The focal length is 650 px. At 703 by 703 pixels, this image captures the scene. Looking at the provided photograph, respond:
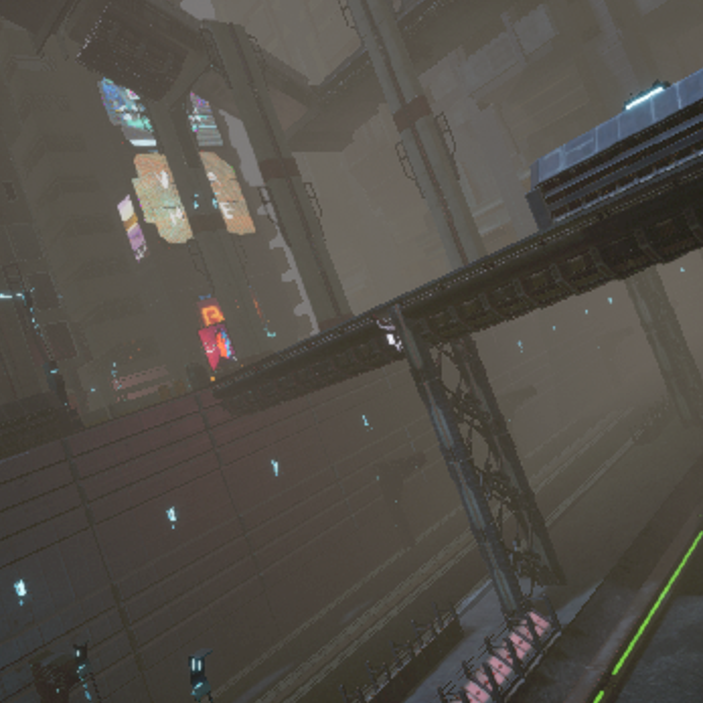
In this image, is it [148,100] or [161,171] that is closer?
[148,100]

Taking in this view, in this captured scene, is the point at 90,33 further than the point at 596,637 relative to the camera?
Yes

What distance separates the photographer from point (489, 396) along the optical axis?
80.6 feet

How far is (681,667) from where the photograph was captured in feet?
61.8

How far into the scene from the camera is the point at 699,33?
4606cm

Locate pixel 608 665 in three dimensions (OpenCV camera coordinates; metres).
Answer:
(7.67, 9.14, 19.26)

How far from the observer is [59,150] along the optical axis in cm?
4516

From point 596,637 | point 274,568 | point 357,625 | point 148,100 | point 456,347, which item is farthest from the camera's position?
point 148,100

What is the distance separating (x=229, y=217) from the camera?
47916 mm

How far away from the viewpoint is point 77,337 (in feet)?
127

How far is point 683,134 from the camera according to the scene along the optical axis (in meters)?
14.3

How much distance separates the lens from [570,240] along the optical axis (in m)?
17.2

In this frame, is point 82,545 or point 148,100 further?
point 148,100

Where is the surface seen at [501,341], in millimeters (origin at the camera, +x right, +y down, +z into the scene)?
(11604, -956, 48467)

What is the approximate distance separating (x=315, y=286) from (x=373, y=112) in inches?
648

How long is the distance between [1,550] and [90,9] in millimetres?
25895

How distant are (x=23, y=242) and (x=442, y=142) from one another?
24.3m

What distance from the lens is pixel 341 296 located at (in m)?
34.8

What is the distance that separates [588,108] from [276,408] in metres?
27.5

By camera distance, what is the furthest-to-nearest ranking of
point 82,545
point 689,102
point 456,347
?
1. point 82,545
2. point 456,347
3. point 689,102

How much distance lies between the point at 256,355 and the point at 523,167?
21.9 metres

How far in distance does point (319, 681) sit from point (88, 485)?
1185cm

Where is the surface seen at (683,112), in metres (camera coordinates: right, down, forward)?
(7.78, -5.60, 13.96)
